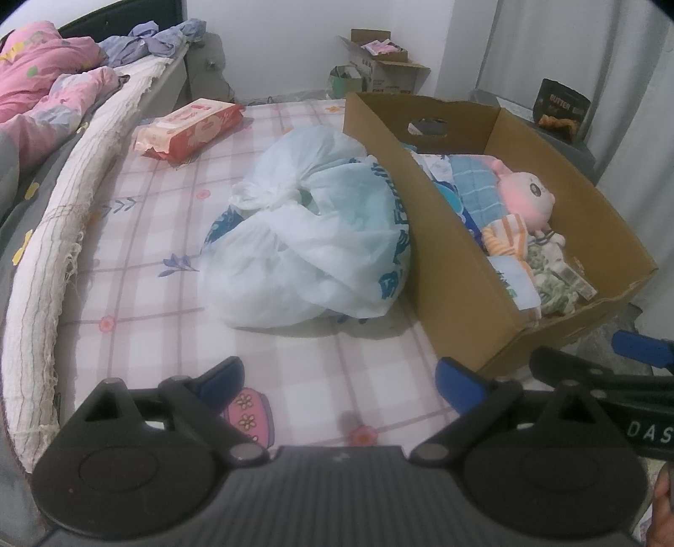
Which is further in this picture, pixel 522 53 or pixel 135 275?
pixel 522 53

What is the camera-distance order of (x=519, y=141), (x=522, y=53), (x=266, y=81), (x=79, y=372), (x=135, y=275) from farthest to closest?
(x=266, y=81)
(x=522, y=53)
(x=519, y=141)
(x=135, y=275)
(x=79, y=372)

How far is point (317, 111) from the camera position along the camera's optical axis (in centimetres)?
59.1

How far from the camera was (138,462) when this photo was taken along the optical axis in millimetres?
48

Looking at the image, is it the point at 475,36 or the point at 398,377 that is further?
the point at 475,36

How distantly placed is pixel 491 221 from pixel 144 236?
0.427 metres

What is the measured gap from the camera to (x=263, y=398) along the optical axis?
0.815 ft

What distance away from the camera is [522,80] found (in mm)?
1150

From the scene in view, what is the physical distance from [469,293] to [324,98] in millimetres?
1956

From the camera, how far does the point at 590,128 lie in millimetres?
911

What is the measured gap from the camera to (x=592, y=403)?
0.066 meters

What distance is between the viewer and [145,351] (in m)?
0.258

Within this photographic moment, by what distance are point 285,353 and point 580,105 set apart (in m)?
1.311

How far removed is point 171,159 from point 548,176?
23.77 inches

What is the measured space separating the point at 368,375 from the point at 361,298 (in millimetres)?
72

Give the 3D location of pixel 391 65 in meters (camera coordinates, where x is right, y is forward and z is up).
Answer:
(0.270, 1.409, 1.226)

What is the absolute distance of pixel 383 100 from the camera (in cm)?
40.0

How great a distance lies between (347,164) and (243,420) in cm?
24.5

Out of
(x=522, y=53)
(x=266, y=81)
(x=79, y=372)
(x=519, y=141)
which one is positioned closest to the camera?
(x=79, y=372)

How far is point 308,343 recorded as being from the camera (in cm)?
28.3

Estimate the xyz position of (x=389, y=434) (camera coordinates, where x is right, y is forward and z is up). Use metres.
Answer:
(0.039, 0.238, -0.121)

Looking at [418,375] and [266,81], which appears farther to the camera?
[266,81]

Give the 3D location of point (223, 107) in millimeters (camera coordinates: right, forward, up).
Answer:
(-220, 483, 333)
